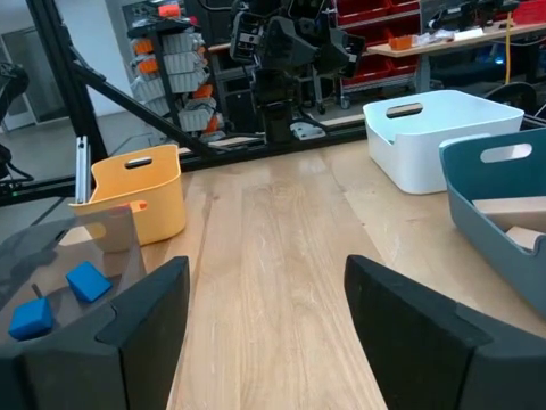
Operator: In the camera's frame, what displacement brings the tan block at column 530, row 212 to where the blue bar block at column 90, row 285 is? Give left/right, up/down and forward/back.
Robot: 15.8in to the left / 3.0in down / 2.7in forward
Operator: Does the blue bar block at column 90, row 285 measure under 0.8in across?
Robot: nope
